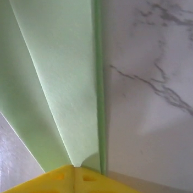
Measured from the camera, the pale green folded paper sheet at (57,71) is 8.8 centimetres away.
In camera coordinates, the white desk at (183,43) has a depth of 6.7 centimetres.
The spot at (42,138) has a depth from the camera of 10.0 centimetres.
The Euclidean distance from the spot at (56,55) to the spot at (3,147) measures 6.4 centimetres.
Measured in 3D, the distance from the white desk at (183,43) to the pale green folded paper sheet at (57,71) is 4.7 centimetres.
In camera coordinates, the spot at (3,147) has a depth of 11.6 centimetres.
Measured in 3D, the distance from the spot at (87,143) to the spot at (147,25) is 4.9 centimetres.
